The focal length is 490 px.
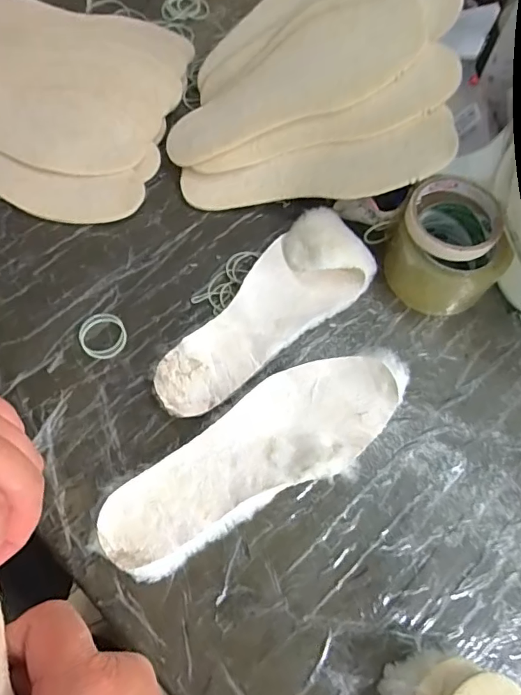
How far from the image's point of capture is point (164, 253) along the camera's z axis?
1.666ft

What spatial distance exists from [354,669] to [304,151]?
1.525ft

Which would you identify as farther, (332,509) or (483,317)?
(483,317)

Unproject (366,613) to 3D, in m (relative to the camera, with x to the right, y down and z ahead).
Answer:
(0.084, 0.209, 0.387)

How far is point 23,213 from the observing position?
51.2cm

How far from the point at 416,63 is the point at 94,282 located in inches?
14.74

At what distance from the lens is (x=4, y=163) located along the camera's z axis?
1.703 ft

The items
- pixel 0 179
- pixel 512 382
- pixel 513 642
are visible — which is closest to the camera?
pixel 513 642

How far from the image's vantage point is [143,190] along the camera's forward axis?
0.524m

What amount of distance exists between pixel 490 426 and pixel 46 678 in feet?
1.306

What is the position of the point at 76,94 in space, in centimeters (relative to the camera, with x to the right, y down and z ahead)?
(-19.8, -27.1, 52.8)

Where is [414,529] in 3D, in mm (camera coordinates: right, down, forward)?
(129, 153, 414)

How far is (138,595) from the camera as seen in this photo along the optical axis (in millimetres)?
382

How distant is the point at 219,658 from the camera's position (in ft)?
1.216

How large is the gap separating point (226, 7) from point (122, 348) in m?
0.511

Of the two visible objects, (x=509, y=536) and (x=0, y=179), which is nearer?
(x=509, y=536)

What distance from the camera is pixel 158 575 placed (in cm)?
37.7

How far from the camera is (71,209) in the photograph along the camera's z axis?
1.677ft

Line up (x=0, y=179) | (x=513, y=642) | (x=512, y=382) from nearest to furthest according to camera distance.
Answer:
(x=513, y=642) < (x=512, y=382) < (x=0, y=179)

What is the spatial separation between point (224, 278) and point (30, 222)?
0.691 ft

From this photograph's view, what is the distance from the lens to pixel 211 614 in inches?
15.00

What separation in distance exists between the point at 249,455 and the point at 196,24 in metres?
0.562

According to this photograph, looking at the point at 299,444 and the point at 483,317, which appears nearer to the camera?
the point at 299,444
